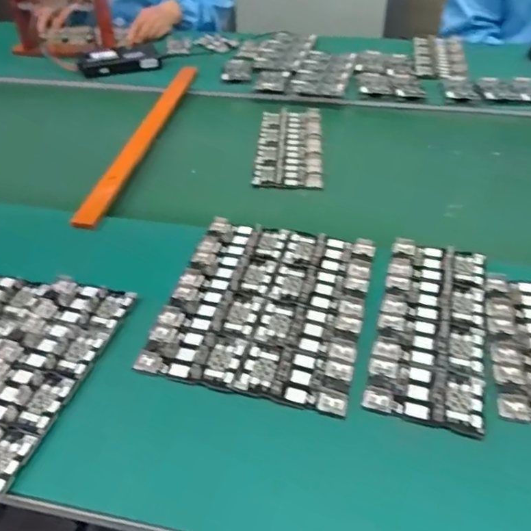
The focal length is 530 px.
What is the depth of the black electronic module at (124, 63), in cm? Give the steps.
Edge pixels: (77, 66), (158, 56)
True size ≈ 16.6 cm
Size in the image = √((158 - 77)² + (66 - 56)²) = 82 px
Distance = focal length × true size / size in the image = 530 × 16.6 / 82 = 107.3 cm
